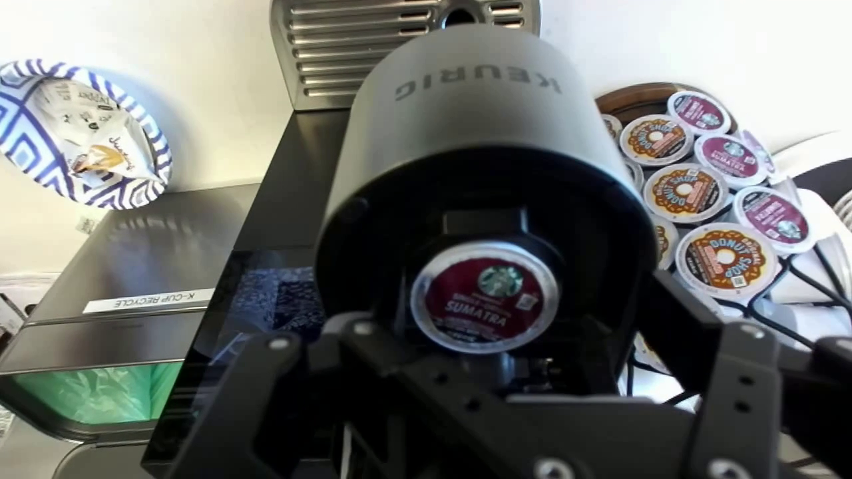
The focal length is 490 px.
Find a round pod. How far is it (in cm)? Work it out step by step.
Location: (485, 297)
Opposite edges: (415, 278), (554, 317)
Size in pixels = √((554 − 415)² + (317 − 278)²) = 144 px
Actual size ≈ 5.0 cm
Distance from the camera = focal length × actual size ÷ size in pixels = 490 × 5.0 ÷ 144 = 17.0 cm
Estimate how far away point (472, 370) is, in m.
0.201
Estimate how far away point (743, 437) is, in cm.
7.7
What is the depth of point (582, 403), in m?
0.096
